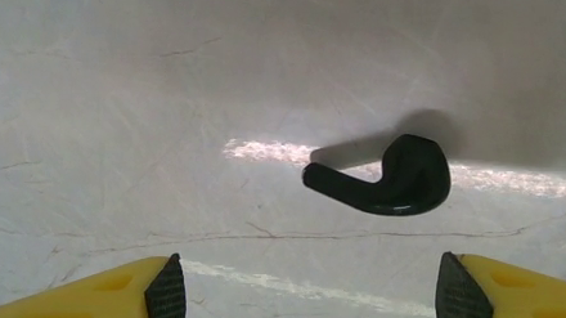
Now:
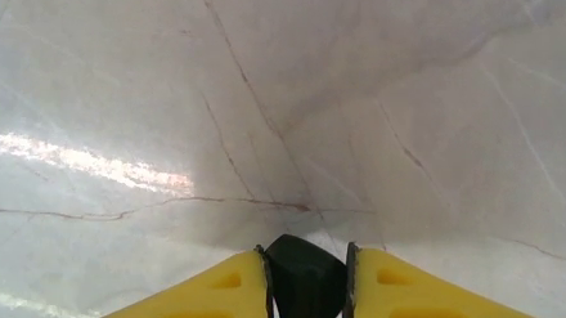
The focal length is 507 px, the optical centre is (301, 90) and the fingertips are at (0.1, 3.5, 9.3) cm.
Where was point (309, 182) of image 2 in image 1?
out of view
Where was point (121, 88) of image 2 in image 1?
[517, 125]
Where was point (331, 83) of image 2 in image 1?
out of view
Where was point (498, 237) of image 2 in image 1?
out of view
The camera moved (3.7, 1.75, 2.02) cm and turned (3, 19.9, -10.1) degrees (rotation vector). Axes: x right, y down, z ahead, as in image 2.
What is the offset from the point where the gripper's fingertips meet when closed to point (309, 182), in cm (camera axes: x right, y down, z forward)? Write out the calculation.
Same point in image 1: out of view, so can't triangulate
Depth by eye: about 9.7 cm
Right of the camera = (x - centre x) * depth / focal length = (309 - 301) * 9.7 / 507 = 0.2 cm
Down from the camera = (y - centre y) * depth / focal length = (182 - 90) * 9.7 / 507 = 1.8 cm
From the fingertips = (right, down, depth) - fingertips = (0.2, 1.8, 9.7) - (0.1, 3.5, 9.3) = (0.1, -1.7, 0.4) cm
Between the fingers? maybe
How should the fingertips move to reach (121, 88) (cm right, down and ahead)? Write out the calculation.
Same point in image 1: (517, 125)
Lens distortion: small
With the camera's turn undone = (517, 125) rotated by (-3, -19.9, 10.1) degrees = (320, 168)
Parallax in x = 320 - 121 = 199 px
Pixels from centre = 320 - 301 = 19 px
Depth = (focal length * move right - pixels from centre * move ahead) / parallax = (507 * 3.7 - 19 * 2.02) / 199 = (1875.9 - 38.38) / 199 = 1837.52 / 199 = 9.2 cm
Right of the camera = (x - centre x) * depth / focal length = (121 - 301) * 9.2 / 507 = -3.3 cm
Down from the camera = (y - centre y) * depth / focal length = (88 - 90) * 9.2 / 507 = 0.0 cm
From the fingertips = (right, down, depth) - fingertips = (-3.3, 0.0, 9.2) - (0.1, 3.5, 9.3) = (-3.4, -3.5, -0.1) cm
Between the fingers? no
